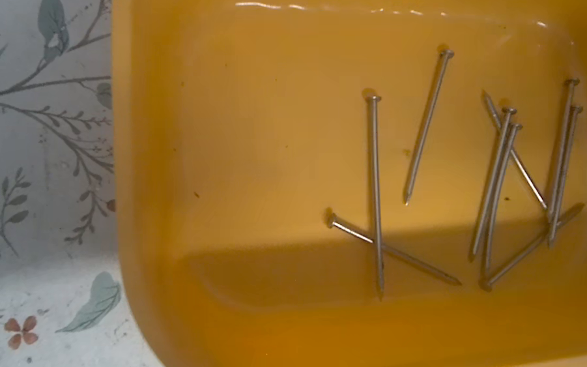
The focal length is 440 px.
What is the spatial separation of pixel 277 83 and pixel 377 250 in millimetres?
85

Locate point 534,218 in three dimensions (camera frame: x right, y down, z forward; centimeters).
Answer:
(12.4, 1.7, 22.4)

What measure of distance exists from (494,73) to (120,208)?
0.193 meters

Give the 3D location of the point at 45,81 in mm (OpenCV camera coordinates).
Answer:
(-102, -39, 182)

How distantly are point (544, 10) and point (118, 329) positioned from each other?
0.815 ft

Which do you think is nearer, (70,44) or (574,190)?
(70,44)

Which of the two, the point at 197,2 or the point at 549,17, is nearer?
the point at 197,2

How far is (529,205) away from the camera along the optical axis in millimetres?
224

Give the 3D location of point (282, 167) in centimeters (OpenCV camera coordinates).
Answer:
(-0.5, -0.6, 19.8)

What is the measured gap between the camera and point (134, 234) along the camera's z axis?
12.2 centimetres

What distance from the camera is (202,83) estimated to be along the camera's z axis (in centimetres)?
19.2

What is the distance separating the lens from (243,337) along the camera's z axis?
0.168 m

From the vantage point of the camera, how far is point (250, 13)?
19.9 centimetres

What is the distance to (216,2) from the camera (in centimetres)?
19.4

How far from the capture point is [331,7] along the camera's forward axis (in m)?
0.208

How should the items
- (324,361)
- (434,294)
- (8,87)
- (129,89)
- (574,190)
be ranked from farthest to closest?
(574,190) → (434,294) → (8,87) → (324,361) → (129,89)

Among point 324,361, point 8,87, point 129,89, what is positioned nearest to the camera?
point 129,89

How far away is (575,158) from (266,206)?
16.7 centimetres

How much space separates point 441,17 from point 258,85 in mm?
100

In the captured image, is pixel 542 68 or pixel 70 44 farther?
pixel 542 68

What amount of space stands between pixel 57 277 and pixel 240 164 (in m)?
0.086

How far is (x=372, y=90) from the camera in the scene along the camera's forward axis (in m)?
0.210

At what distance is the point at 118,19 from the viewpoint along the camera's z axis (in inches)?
5.01
